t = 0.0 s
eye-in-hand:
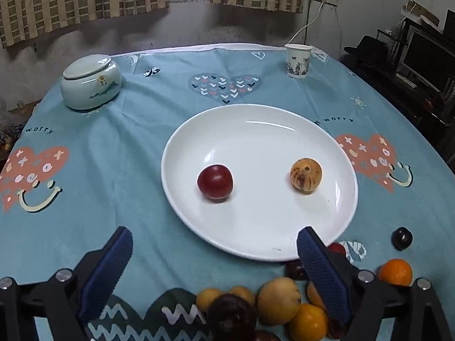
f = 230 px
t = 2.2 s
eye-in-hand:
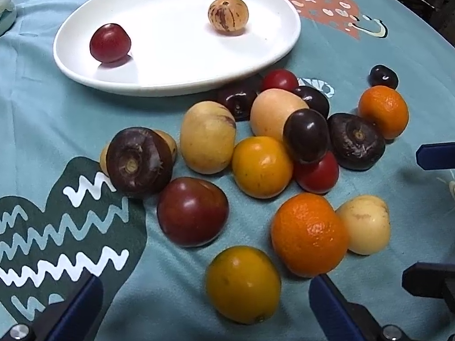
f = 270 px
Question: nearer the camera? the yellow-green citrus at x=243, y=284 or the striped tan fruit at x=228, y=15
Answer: yellow-green citrus

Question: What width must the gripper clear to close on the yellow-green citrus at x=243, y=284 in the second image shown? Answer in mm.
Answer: 38

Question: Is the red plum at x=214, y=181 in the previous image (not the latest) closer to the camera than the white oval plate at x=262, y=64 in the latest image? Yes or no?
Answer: No

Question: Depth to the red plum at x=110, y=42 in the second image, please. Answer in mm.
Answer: 201

